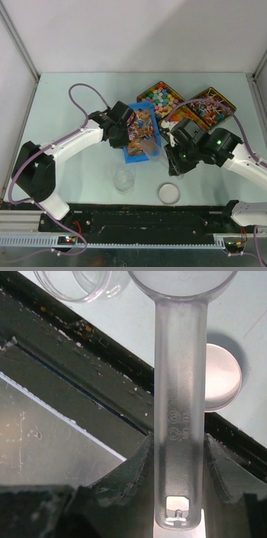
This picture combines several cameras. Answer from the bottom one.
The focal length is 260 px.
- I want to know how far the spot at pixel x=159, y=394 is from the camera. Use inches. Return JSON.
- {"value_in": 4.2}
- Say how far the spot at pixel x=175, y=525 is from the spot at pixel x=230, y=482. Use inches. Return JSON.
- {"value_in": 2.3}
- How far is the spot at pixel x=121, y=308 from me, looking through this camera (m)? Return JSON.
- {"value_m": 0.318}
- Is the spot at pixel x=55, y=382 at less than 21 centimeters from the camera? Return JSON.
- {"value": false}
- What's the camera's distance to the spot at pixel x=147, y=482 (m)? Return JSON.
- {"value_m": 0.090}
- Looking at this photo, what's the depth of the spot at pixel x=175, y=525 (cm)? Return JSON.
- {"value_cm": 12.0}
